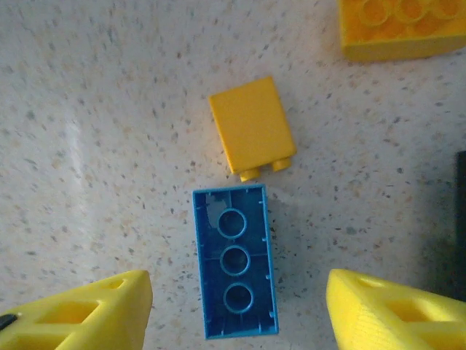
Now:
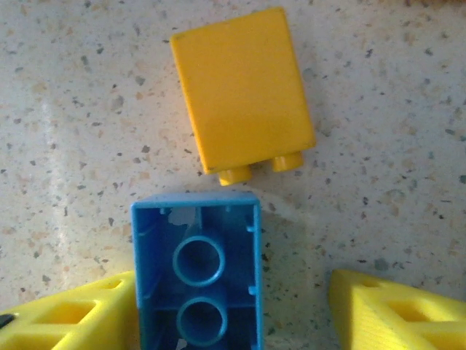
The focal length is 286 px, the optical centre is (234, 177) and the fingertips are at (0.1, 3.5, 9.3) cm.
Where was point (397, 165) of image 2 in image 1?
[355, 164]
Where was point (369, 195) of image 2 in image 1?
[338, 184]
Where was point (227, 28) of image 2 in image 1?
[240, 89]
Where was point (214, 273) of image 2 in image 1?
[241, 230]
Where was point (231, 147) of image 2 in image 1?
[246, 156]
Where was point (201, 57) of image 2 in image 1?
[226, 107]
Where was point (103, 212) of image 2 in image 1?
[167, 205]
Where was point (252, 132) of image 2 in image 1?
[258, 147]
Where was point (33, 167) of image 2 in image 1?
[124, 179]
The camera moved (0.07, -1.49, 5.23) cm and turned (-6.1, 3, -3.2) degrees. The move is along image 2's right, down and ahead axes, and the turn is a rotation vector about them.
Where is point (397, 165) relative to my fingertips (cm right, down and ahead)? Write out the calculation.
Match in image 1: (355, 164)
Lens distortion: small
Without the rotation = (355, 164) rotated by (6.1, -3, 3.2) degrees = (340, 140)
Parallax in x = 340 - 397 = -57 px
Pixels from centre = 340 - 234 = 106 px
Depth = (focal length * move right - pixels from centre * move ahead) / parallax = (286 * 0.07 - 106 * 5.23) / (-57) = (20.02 - 554.38) / (-57) = -534.36 / (-57) = 9.4 cm
Right of the camera = (x - centre x) * depth / focal length = (397 - 234) * 9.4 / 286 = 5.4 cm
Down from the camera = (y - centre y) * depth / focal length = (165 - 177) * 9.4 / 286 = -0.4 cm
Offset = (right, down, depth) - fingertips = (5.4, -0.4, 9.4) - (0.1, 3.5, 9.3) = (5.3, -3.9, 0.1) cm
If I closed now, would that point be between the fingertips? no
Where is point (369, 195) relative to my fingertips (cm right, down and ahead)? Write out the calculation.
Match in image 1: (338, 184)
Lens distortion: small
Without the rotation = (338, 184) rotated by (6.1, -3, 3.2) degrees = (322, 159)
Parallax in x = 322 - 369 = -47 px
Pixels from centre = 322 - 234 = 88 px
Depth = (focal length * move right - pixels from centre * move ahead) / parallax = (286 * 0.07 - 88 * 5.23) / (-47) = (20.02 - 460.24) / (-47) = -440.22 / (-47) = 9.4 cm
Right of the camera = (x - centre x) * depth / focal length = (369 - 234) * 9.4 / 286 = 4.4 cm
Down from the camera = (y - centre y) * depth / focal length = (195 - 177) * 9.4 / 286 = 0.6 cm
Offset = (right, down, depth) - fingertips = (4.4, 0.6, 9.4) - (0.1, 3.5, 9.3) = (4.3, -2.9, 0.1) cm
If I closed now, would that point be between the fingertips? no
